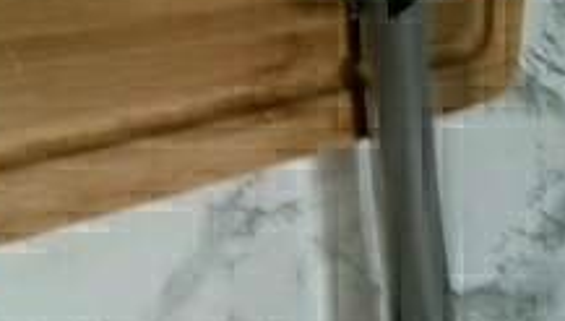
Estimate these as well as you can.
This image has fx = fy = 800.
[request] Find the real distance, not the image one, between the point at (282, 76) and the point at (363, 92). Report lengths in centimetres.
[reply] 2.8
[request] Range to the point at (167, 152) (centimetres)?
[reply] 18.1
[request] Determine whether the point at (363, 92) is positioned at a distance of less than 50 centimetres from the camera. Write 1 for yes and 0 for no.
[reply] 1
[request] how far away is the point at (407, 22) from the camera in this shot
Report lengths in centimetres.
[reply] 20.1
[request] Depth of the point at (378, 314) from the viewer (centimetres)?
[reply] 25.6
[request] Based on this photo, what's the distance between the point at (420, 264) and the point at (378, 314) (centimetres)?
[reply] 5.0
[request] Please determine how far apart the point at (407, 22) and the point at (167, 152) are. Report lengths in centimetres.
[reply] 6.9
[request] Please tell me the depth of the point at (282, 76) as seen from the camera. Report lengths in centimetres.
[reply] 20.0
